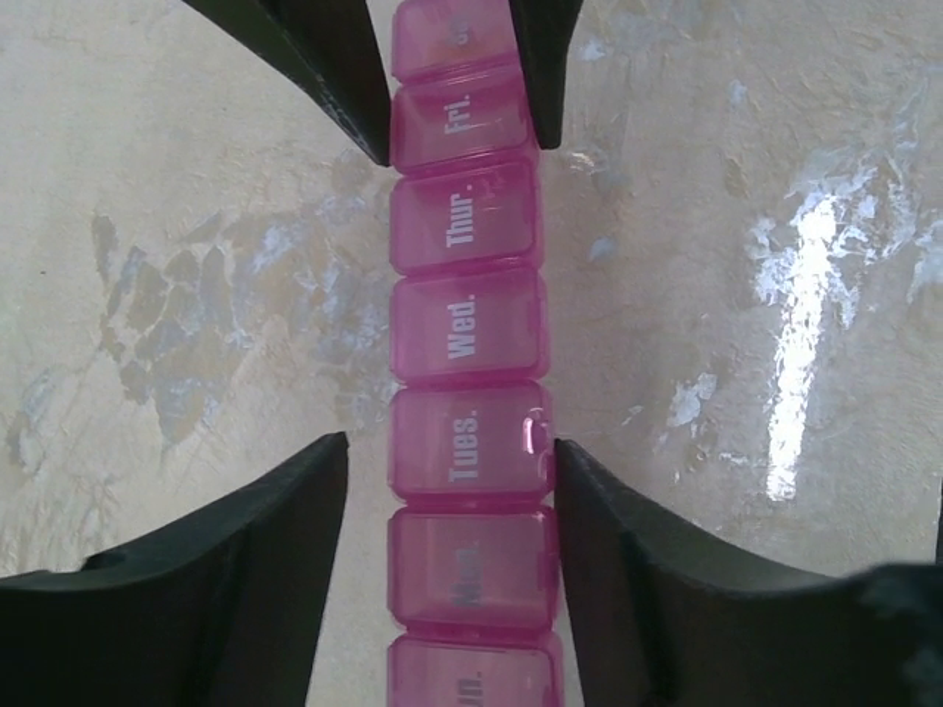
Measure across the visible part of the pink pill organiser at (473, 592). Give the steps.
Real size ~ 4.0 cm
Opposite edges: (391, 353), (547, 353)
Apparent size = 547 - 391 = 156 px
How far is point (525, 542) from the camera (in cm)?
12.5
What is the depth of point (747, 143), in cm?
19.1
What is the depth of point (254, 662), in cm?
8.6
